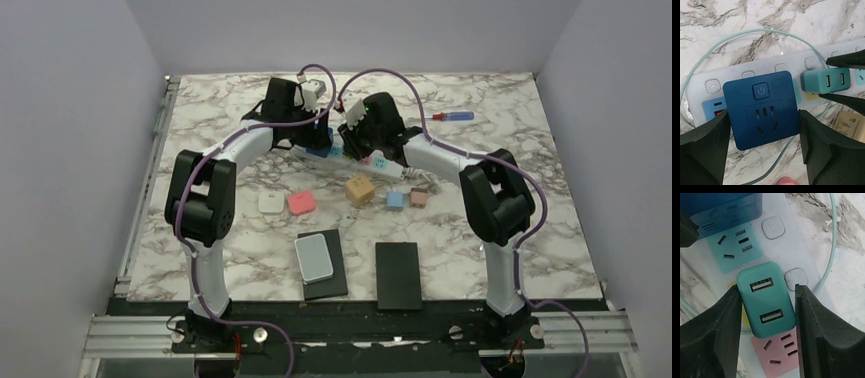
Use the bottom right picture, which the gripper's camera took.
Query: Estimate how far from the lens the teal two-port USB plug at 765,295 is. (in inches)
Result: approx. 5.1 inches
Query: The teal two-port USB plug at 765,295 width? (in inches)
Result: approx. 1.0 inches
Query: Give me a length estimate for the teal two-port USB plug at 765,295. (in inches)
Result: approx. 1.5 inches
